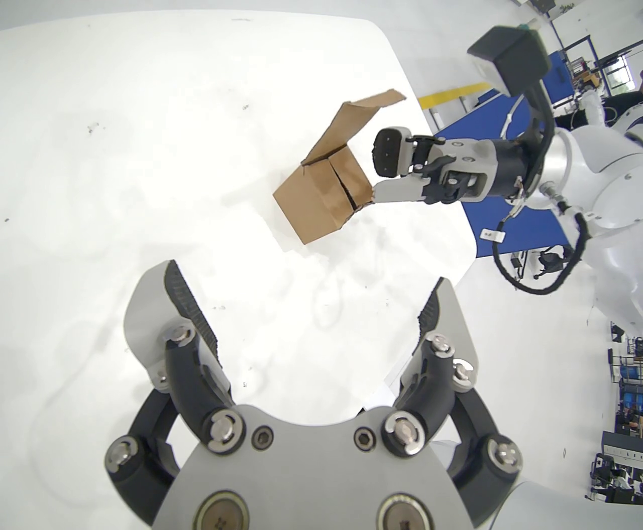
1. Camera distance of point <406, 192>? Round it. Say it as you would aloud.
Twenty-three centimetres
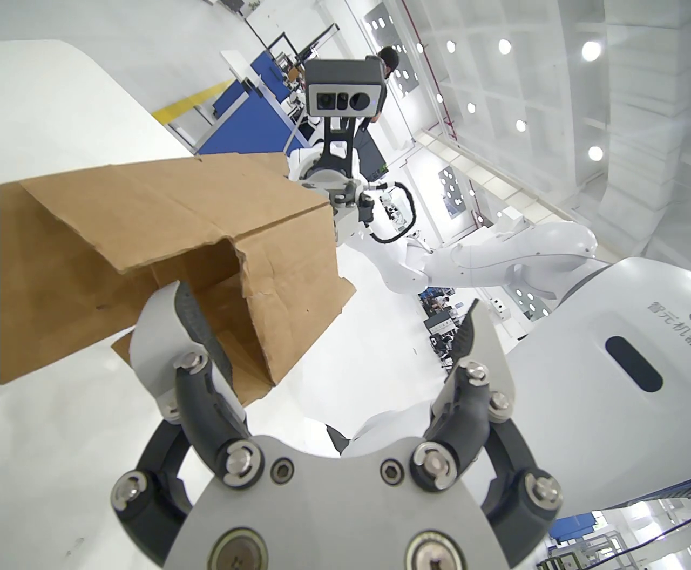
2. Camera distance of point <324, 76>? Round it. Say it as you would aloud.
Twenty centimetres
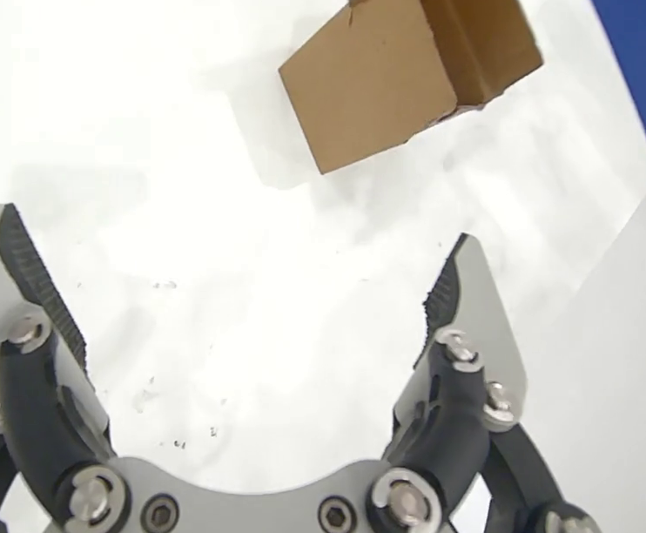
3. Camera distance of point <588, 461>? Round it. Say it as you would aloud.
One hundred eighty-seven centimetres
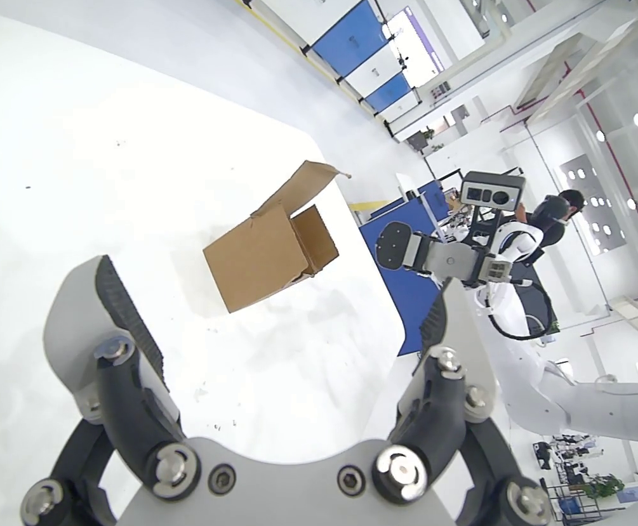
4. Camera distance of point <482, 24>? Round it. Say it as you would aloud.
Five hundred forty-seven centimetres
